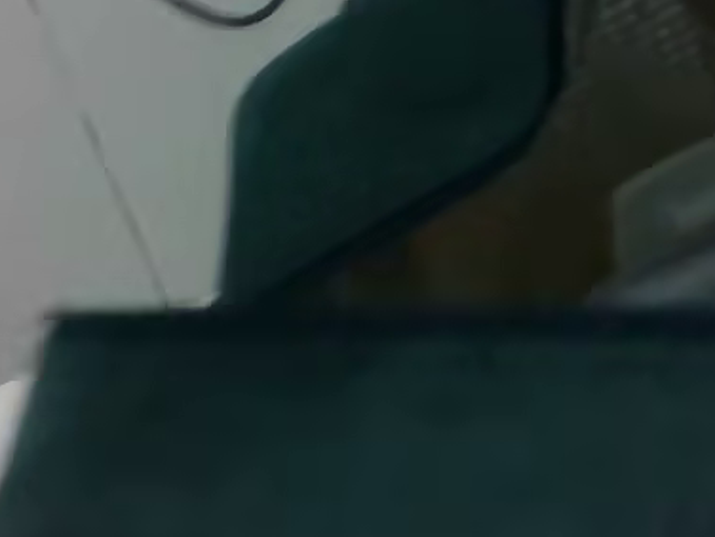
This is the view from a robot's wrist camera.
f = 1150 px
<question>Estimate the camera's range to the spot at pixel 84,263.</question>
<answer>135 cm</answer>
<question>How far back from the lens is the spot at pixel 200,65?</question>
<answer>126 cm</answer>
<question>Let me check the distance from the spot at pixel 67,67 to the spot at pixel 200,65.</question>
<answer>14 cm</answer>
